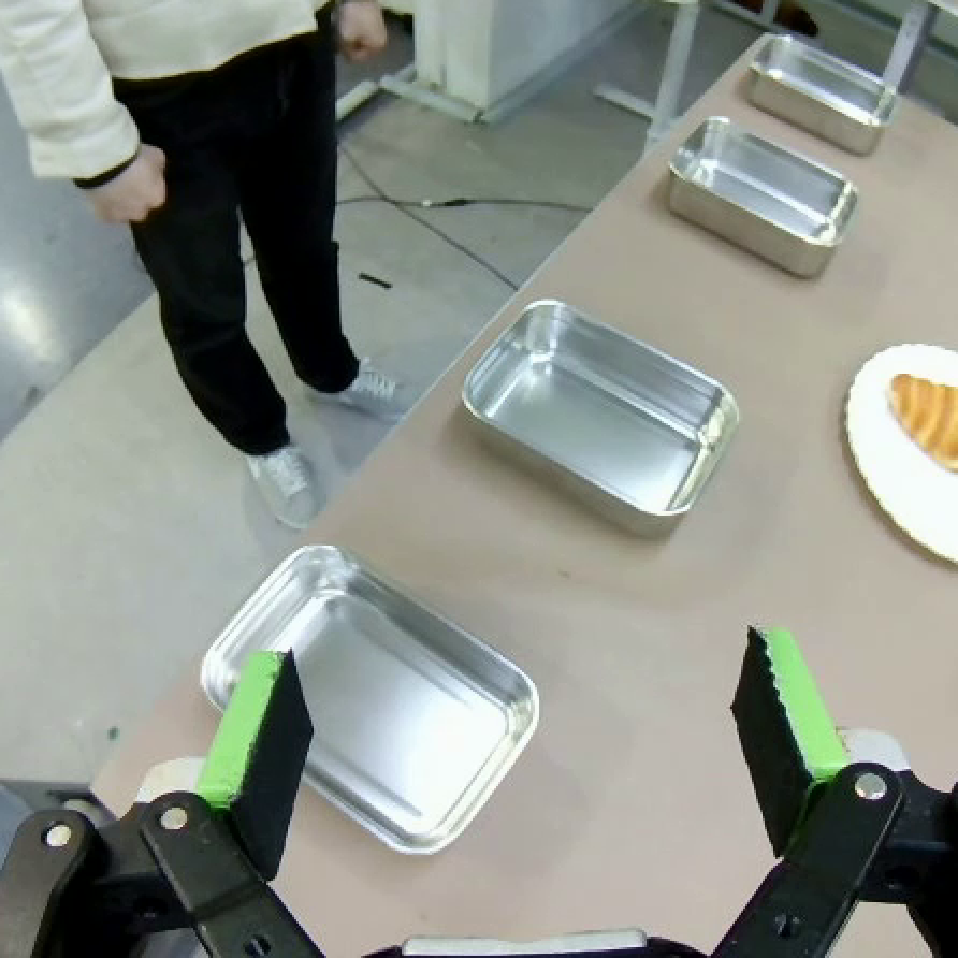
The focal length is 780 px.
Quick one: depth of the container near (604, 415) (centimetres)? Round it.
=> 60 cm
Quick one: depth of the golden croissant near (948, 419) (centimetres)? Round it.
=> 57 cm
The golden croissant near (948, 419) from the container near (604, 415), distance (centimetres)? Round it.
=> 30 cm
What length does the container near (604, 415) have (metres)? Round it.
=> 0.19 m
